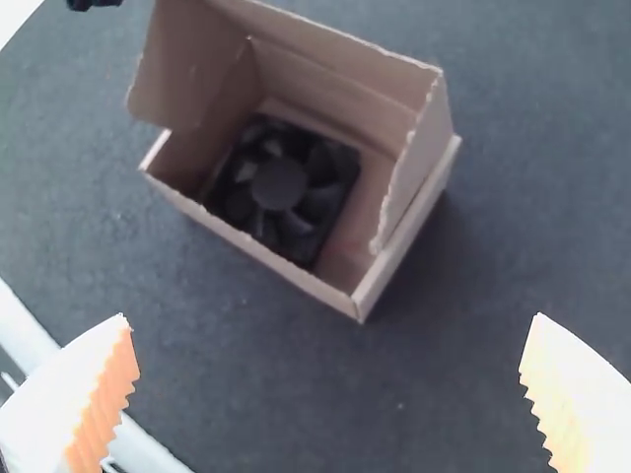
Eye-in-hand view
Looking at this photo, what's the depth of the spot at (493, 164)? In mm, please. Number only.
419
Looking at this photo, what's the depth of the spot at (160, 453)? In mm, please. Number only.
386
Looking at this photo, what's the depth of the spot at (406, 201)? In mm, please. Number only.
307
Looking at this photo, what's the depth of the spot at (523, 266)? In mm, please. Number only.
395
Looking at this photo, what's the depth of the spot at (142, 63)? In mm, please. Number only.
292
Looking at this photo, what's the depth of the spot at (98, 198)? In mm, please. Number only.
443
